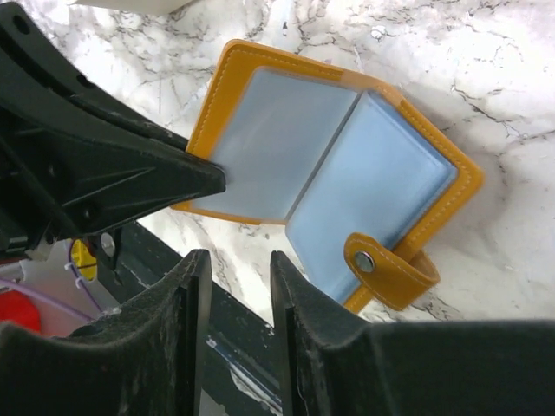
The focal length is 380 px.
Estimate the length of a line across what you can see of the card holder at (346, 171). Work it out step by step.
Physical size ~ 11.3 cm
Edge pixels: (198, 122), (439, 227)
Apparent size = sqrt((439 - 198)**2 + (227 - 122)**2) = 263 px
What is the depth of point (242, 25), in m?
0.251
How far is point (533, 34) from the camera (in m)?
0.153
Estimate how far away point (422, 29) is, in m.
0.179
